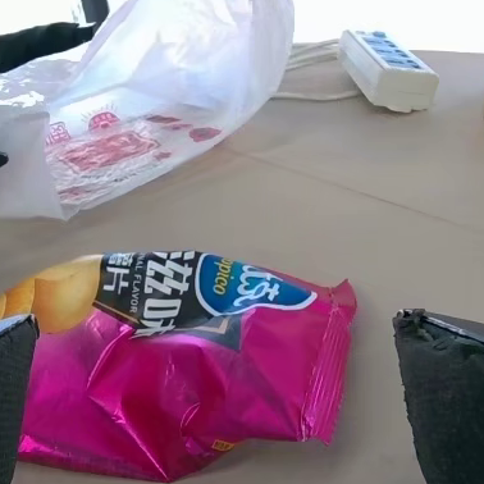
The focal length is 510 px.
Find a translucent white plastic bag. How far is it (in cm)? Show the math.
Pixel: (91, 121)
Opposite edges: (95, 38), (172, 168)
Span in the image = √((172 − 95)² + (168 − 38)²) = 151 px
Real span ≈ 11.6 cm
Distance = focal length × real span / span in the image = 510 × 11.6 / 151 = 39.2 cm
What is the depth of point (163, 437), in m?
0.176
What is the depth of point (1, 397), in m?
0.082
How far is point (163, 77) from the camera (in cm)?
39.9
